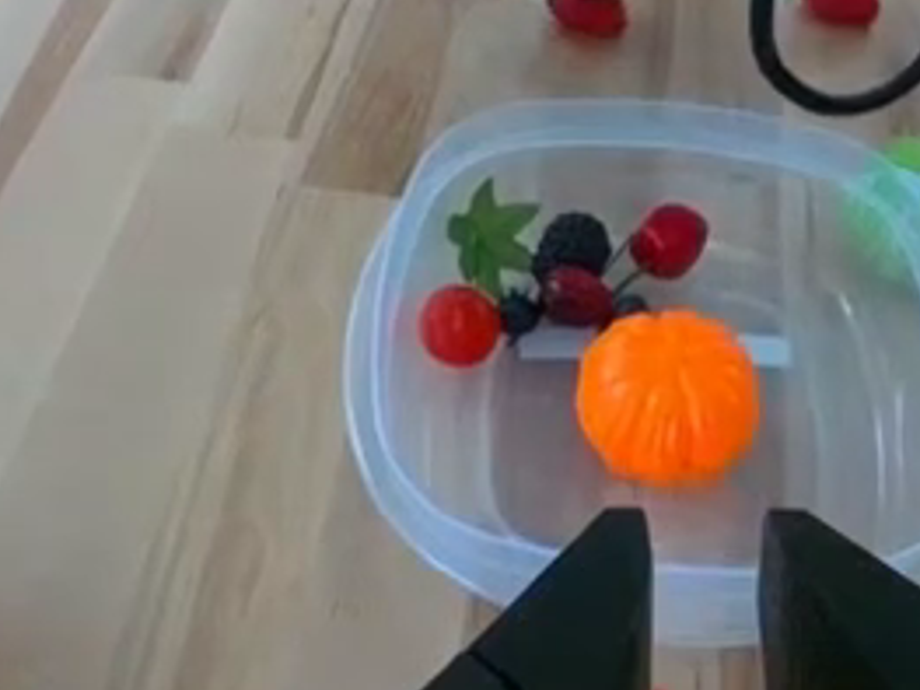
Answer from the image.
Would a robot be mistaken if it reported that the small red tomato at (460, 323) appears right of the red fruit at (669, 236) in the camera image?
yes
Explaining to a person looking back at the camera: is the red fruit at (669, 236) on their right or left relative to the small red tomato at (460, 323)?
left
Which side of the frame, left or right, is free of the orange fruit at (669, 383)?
left
